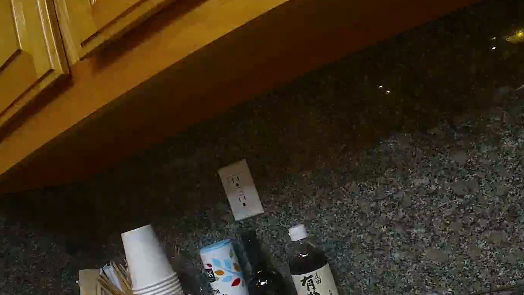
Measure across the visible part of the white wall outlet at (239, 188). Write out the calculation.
Physical size ≈ 11.1 cm
Edges: (231, 164), (250, 216)
Size in pixels = √((250 − 231)² + (216 − 164)²) = 55 px
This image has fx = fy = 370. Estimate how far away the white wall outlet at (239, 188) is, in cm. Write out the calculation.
Distance from the camera = focal length × physical size / size in pixels = 370 × 11.1 / 55 = 74.7 cm
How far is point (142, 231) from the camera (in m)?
0.68
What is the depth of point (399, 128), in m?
0.61
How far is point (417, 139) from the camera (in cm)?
60.6
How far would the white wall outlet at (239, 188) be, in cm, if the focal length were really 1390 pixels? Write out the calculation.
Distance from the camera = focal length × physical size / size in pixels = 1390 × 11.1 / 55 = 280.5 cm
